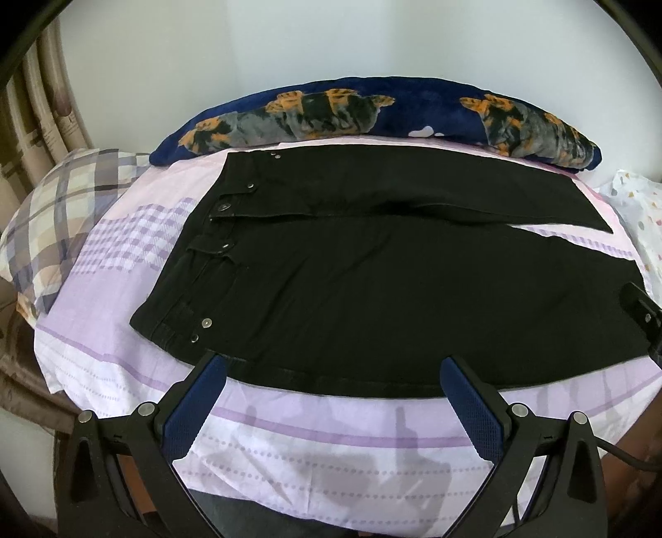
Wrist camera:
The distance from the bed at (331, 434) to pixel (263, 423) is 49 millimetres.
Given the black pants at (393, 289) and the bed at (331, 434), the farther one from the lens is the black pants.
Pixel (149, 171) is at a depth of 445 millimetres.
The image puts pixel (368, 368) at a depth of 180 millimetres.
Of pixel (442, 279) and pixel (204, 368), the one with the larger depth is pixel (442, 279).
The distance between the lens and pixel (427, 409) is 153 millimetres.
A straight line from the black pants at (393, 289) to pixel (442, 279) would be 52 millimetres long.
